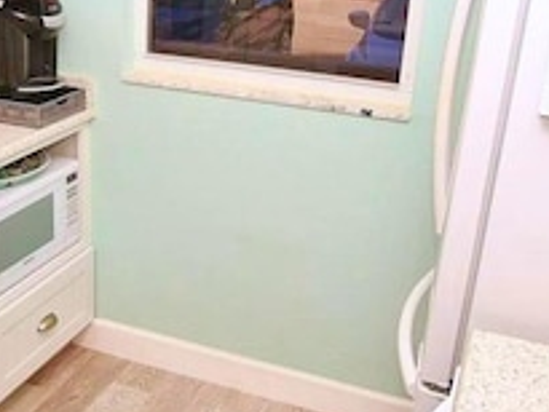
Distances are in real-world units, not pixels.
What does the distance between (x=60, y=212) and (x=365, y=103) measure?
38.5 inches

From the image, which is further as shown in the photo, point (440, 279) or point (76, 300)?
point (76, 300)

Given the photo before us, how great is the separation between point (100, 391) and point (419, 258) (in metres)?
1.09

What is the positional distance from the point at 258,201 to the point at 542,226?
1113mm

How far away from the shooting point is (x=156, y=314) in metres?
2.64

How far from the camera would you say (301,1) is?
2232 mm

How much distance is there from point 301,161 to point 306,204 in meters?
0.13

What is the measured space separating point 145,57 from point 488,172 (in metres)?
1.33

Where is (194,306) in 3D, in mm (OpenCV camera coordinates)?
(-271, 325, 2578)

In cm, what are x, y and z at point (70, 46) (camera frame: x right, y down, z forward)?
(-64, -50, 239)

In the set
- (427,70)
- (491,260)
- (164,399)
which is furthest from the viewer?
(164,399)

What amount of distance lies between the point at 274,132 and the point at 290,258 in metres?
0.39

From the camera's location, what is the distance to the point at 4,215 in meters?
2.07

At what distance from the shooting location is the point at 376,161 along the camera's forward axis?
2211mm

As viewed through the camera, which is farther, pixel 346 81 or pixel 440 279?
pixel 346 81

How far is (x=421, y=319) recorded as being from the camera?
2331 mm

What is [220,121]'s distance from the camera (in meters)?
2.32

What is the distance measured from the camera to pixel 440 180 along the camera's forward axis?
1.72 meters

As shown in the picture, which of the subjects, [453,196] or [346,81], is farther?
[346,81]

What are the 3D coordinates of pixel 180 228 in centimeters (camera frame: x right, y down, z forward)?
(-31, 7, 249)

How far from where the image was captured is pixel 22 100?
221 centimetres

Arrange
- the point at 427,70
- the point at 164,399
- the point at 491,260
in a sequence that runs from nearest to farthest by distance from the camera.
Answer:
1. the point at 491,260
2. the point at 427,70
3. the point at 164,399

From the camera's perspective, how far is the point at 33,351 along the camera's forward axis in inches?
92.4
